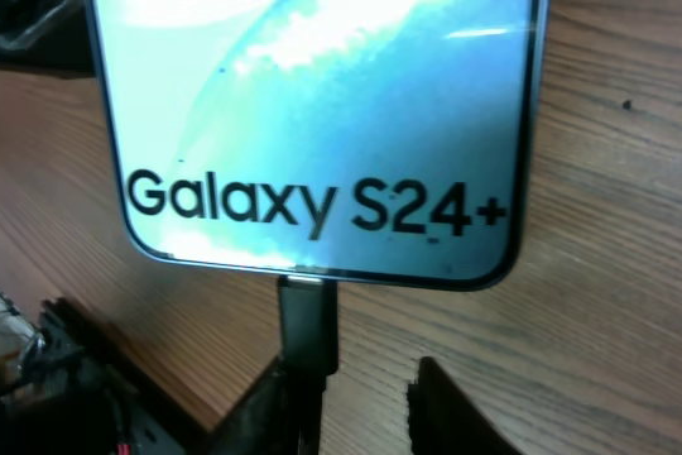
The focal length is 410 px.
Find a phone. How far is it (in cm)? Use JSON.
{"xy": [322, 119], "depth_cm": 6.4}
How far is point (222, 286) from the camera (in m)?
0.325
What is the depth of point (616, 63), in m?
0.199
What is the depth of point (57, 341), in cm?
39.6
